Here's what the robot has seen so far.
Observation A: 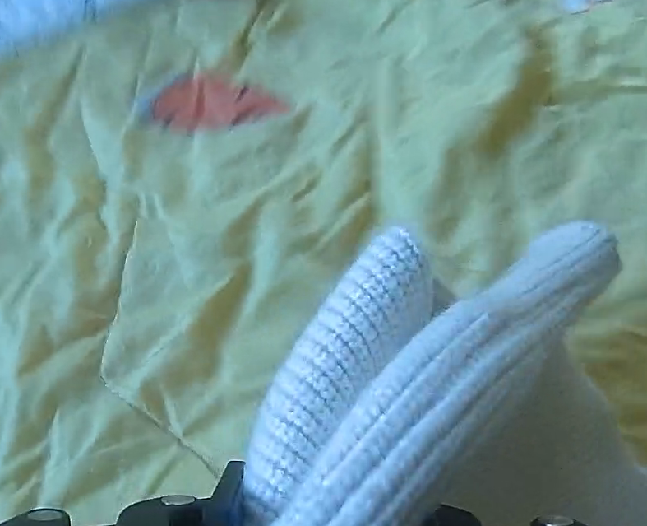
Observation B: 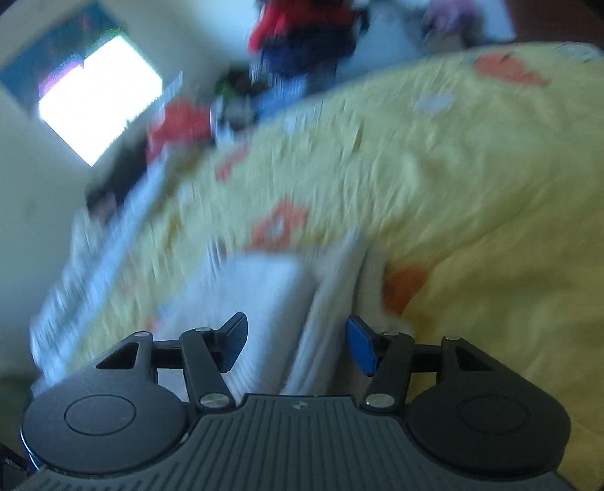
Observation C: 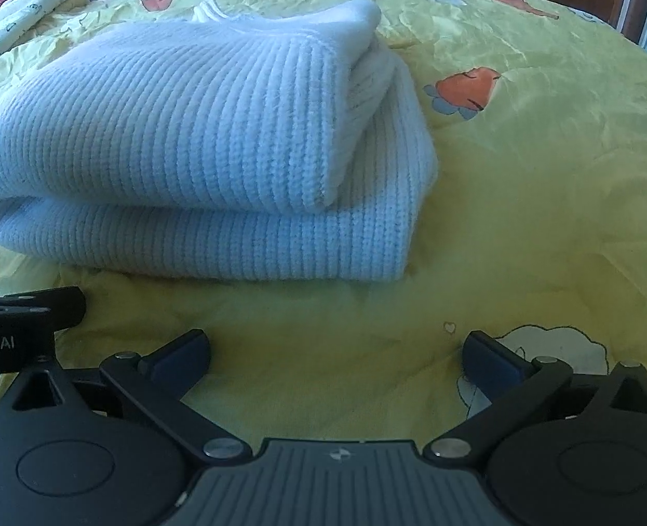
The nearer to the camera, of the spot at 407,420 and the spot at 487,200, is the spot at 407,420.
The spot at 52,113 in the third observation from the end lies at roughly 35.0 centimeters from the camera.
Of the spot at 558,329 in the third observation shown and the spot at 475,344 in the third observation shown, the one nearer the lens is the spot at 475,344 in the third observation shown.
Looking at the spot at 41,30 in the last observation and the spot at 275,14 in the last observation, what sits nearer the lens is the spot at 275,14 in the last observation.
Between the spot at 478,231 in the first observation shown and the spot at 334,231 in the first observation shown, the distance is 6.7 centimeters.
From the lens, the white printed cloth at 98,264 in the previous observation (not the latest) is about 66.5 centimeters away.
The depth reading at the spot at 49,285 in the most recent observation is 15.7 centimeters.
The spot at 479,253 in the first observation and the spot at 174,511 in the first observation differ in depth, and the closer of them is the spot at 174,511 in the first observation.
